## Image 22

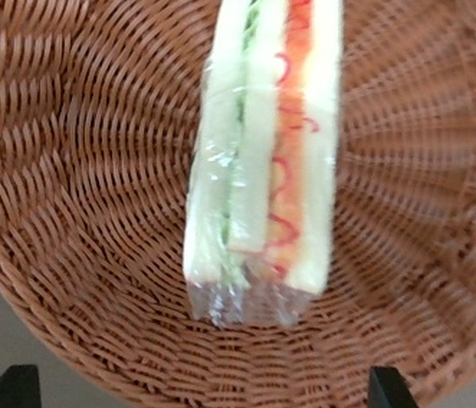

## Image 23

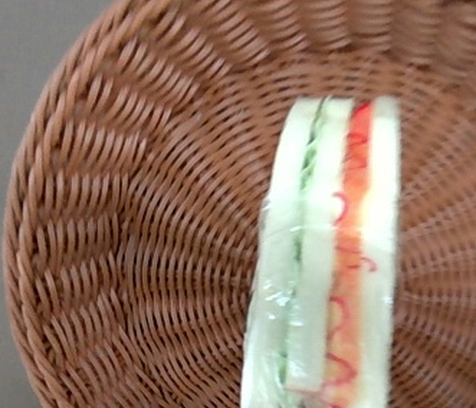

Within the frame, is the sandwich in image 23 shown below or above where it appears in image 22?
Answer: Below.
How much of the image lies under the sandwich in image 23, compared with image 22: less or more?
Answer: Less.
